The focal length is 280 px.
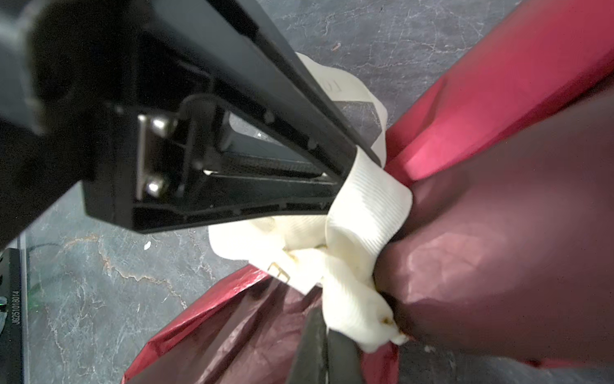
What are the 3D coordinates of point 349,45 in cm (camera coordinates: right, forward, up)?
(3.4, 20.6, 10.7)

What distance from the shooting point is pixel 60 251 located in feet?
1.077

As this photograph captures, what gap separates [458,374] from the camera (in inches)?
4.52

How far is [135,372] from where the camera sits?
16.6 centimetres

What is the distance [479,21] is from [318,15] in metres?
0.135

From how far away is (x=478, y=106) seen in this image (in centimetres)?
8.8

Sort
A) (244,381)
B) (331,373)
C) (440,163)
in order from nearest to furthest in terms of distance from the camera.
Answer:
(331,373), (440,163), (244,381)

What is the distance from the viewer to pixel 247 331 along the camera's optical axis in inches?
4.62

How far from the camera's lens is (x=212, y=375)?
4.66 inches

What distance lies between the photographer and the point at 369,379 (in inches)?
3.41

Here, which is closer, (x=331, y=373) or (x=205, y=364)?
(x=331, y=373)

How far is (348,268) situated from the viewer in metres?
0.085

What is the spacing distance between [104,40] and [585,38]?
126mm

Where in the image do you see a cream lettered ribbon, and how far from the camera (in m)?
(366, 198), 0.086 m

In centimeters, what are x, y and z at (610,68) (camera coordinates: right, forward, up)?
(8.9, 7.2, 3.4)

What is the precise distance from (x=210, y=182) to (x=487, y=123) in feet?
0.307

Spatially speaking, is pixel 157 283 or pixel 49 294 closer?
pixel 157 283

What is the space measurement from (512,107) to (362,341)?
0.268 ft
